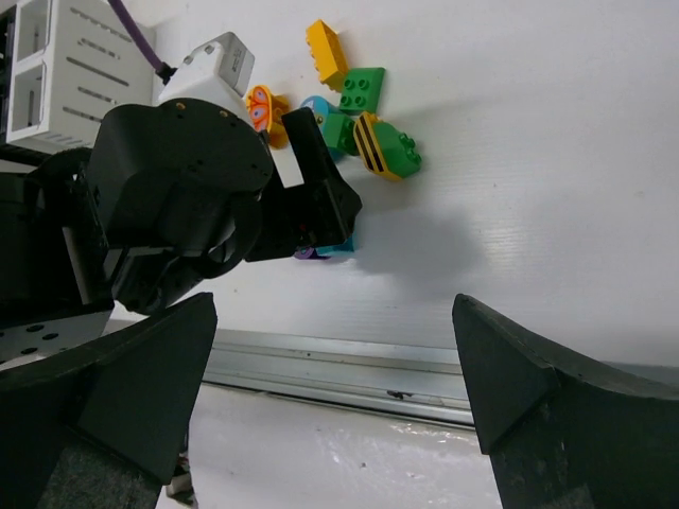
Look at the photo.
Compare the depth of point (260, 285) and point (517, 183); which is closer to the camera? Point (517, 183)
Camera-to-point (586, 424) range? 6.5 cm
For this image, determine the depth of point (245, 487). 45.0 cm
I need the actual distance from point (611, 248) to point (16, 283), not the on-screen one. 34.9 cm
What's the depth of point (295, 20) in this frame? 46.3 cm
